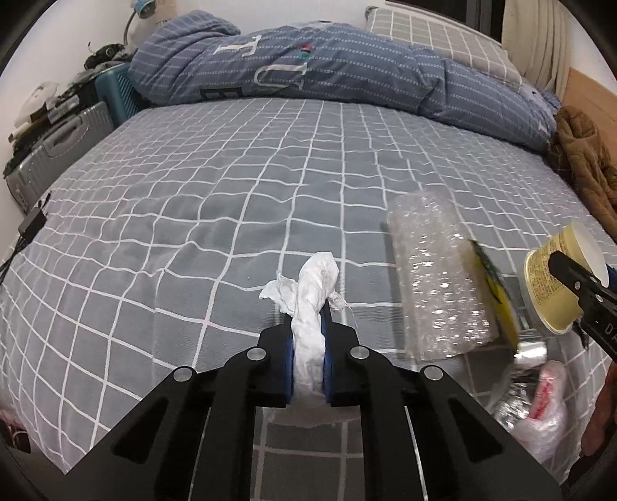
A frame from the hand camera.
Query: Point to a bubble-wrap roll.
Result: (435, 278)
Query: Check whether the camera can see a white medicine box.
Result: No.
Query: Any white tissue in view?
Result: Yes.
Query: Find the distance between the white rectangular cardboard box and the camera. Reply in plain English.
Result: I'd need a view that shows the white rectangular cardboard box, and this one doesn't.
